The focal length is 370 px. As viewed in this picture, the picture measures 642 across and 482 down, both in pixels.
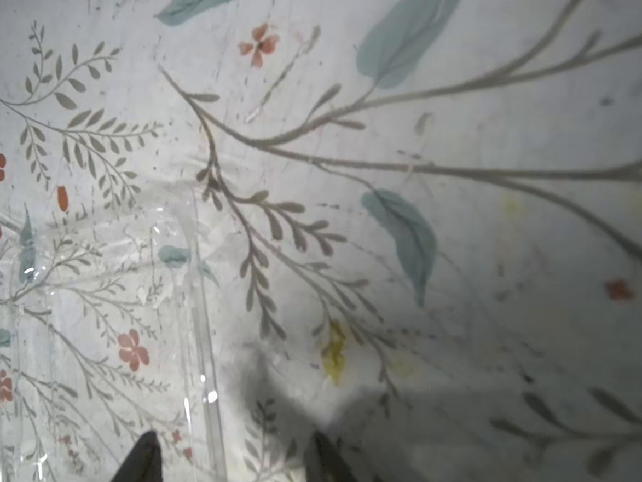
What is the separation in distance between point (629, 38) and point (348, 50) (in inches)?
2.04

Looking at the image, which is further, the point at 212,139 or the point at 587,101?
the point at 212,139

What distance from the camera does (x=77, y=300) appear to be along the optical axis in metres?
0.126

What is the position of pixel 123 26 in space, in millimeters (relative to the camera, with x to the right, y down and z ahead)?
(-67, -68, 114)

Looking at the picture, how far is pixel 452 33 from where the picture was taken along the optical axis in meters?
0.091

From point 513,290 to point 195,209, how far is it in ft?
0.274

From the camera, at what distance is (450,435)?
0.311 ft

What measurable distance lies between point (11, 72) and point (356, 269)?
0.520 ft

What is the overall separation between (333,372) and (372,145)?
0.055m

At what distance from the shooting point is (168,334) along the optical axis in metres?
0.115

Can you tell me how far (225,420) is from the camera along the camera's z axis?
111mm

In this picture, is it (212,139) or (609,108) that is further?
(212,139)

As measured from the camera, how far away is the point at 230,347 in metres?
0.109

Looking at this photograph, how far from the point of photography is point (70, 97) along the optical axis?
0.122m

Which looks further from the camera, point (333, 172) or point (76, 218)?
point (76, 218)

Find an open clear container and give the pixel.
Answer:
(46, 319)

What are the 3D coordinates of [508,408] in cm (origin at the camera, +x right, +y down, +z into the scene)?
(3.9, 3.4, 9.2)

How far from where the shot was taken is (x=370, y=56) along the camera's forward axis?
0.095 metres
